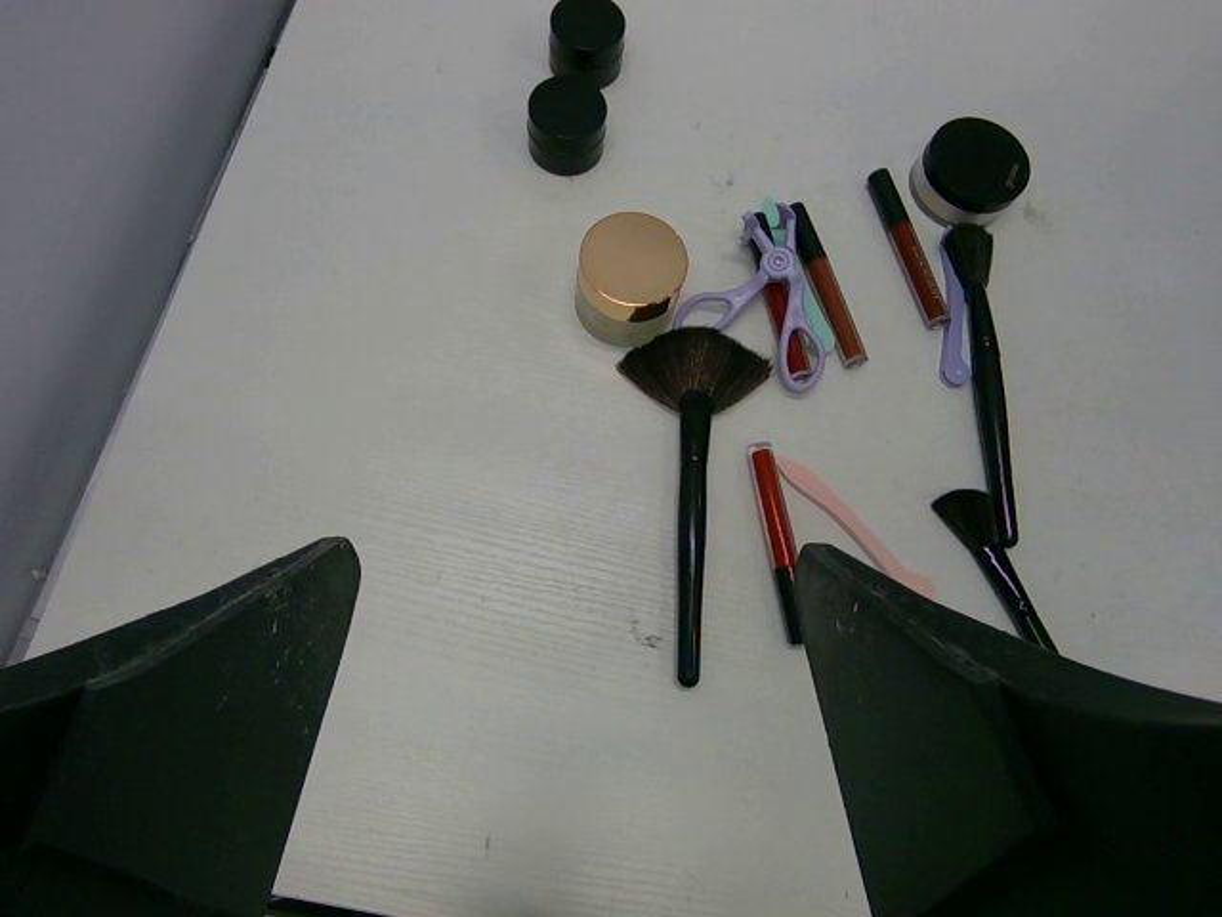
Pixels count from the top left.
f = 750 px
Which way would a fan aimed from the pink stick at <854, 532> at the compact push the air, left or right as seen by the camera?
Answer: left
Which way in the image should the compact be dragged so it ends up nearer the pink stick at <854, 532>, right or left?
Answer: right
